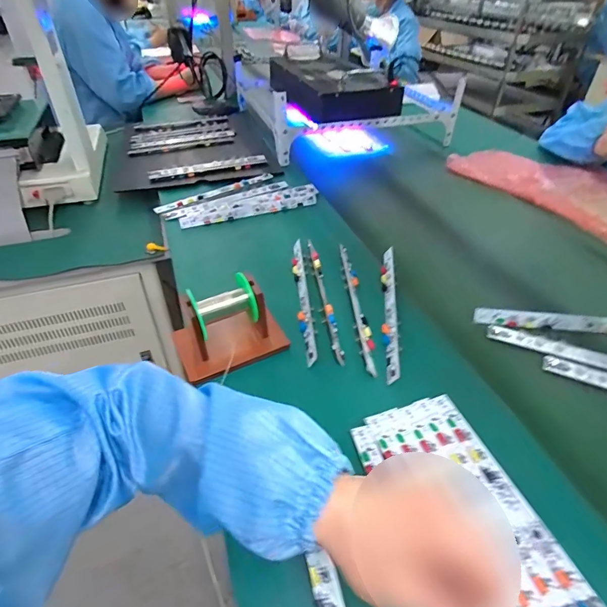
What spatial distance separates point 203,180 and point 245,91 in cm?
60.0

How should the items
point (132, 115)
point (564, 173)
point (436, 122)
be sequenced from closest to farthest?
point (564, 173) → point (436, 122) → point (132, 115)

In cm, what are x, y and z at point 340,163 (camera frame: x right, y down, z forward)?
(10.1, -38.0, 107.9)

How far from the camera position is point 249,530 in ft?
0.805

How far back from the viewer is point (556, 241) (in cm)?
79.1

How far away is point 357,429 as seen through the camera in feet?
1.464

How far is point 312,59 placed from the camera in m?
1.297

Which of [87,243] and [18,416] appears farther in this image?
[87,243]

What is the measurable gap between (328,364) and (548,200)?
691 mm

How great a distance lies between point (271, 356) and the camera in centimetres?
54.2

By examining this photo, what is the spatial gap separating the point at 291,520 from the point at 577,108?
4.331 ft

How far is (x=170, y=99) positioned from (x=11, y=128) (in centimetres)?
68.2

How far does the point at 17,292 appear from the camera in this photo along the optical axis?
0.773 meters

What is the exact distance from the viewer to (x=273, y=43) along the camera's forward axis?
2.153 metres

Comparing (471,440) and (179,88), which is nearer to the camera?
(471,440)

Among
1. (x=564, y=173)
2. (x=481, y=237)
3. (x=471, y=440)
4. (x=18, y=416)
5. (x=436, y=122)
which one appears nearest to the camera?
(x=18, y=416)

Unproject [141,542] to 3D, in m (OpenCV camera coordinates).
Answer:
(-0.405, 0.598, 0.997)

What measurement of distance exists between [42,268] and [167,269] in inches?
9.95

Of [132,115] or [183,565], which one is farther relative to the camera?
[132,115]

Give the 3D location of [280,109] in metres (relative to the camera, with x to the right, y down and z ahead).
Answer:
(-0.054, -0.457, 0.937)

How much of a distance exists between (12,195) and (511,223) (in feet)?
3.577

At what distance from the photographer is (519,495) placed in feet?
1.278

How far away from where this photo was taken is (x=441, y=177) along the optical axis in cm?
99.1
